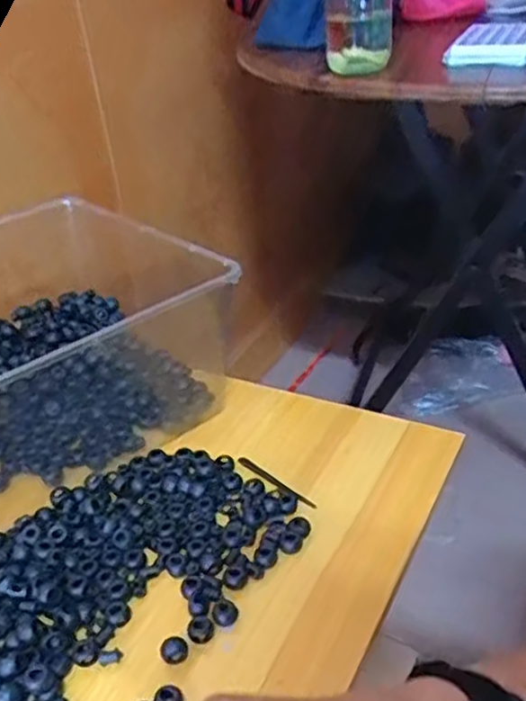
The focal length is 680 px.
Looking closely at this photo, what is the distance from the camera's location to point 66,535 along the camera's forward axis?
0.509m

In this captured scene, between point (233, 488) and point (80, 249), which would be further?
point (80, 249)

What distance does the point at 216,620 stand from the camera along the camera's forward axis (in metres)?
0.446

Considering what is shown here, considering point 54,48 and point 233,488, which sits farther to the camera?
point 54,48

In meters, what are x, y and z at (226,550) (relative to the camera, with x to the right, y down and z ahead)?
(-0.028, 0.152, 0.500)

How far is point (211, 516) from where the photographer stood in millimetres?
529

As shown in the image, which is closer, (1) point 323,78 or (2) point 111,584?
(2) point 111,584

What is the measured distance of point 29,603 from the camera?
45.7 cm

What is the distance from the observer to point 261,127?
48.59 inches

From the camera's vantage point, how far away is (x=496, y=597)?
0.973 meters

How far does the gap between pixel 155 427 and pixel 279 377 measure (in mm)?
857

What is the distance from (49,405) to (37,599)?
24.2 centimetres

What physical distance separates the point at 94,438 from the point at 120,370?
0.091 metres

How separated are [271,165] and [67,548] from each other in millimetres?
948

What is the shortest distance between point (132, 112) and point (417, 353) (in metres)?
0.837

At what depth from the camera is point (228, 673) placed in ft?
1.375

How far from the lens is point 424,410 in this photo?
140.1cm

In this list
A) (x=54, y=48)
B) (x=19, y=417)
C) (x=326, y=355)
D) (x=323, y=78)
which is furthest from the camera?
(x=326, y=355)

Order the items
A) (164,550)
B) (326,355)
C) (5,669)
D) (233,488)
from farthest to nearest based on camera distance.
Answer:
(326,355) → (233,488) → (164,550) → (5,669)

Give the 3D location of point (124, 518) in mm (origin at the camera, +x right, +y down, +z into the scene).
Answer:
(-110, 134, 528)

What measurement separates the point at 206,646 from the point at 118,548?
10.8 cm

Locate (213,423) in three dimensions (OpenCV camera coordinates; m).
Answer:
(-0.047, 0.070, 0.635)

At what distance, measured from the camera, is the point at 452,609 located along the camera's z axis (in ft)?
3.203
